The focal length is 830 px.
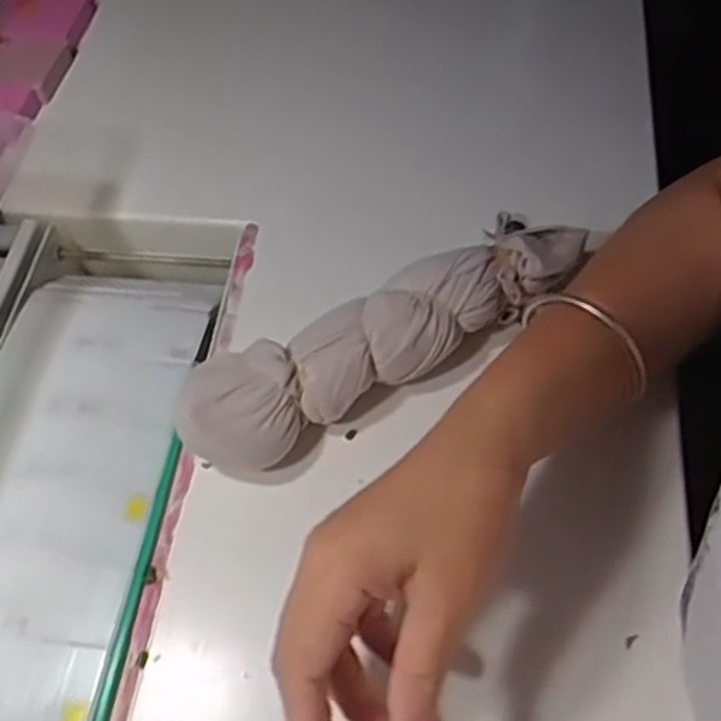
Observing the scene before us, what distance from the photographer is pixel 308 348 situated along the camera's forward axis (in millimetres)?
422

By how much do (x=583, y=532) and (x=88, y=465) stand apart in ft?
0.838

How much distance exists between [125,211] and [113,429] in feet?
0.527

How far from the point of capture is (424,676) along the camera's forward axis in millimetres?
298

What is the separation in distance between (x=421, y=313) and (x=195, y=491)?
5.87 inches

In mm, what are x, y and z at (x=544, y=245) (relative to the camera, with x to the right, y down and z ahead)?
(102, -63, 451)

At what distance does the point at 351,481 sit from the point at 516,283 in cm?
13.7

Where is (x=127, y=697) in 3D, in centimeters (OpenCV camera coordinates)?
(-10.5, 15.3, 38.3)

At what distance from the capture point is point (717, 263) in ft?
1.237

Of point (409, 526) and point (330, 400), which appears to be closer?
point (409, 526)

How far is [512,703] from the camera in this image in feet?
1.227

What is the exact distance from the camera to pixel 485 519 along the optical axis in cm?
30.1

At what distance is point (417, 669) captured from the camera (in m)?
0.298

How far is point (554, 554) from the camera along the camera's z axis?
1.307 ft

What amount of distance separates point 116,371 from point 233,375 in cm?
8.9

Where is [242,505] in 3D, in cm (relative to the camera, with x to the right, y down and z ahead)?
(-6.0, 7.4, 42.8)

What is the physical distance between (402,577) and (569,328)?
0.132m

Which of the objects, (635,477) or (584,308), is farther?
(635,477)

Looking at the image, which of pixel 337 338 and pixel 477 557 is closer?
pixel 477 557

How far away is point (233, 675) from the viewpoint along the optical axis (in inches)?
15.13

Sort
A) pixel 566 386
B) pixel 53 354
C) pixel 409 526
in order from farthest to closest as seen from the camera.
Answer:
pixel 53 354 > pixel 566 386 > pixel 409 526

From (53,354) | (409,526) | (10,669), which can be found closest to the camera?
(409,526)

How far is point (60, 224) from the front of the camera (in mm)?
549
